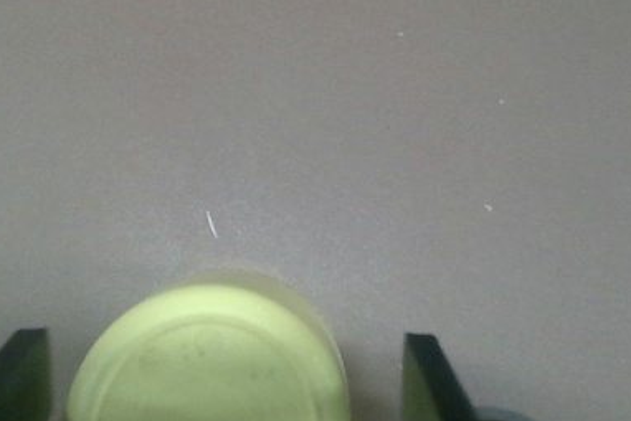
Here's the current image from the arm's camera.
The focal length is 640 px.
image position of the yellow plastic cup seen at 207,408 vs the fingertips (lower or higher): lower
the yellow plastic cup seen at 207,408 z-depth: 12.2 centimeters
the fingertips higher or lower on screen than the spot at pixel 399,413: higher
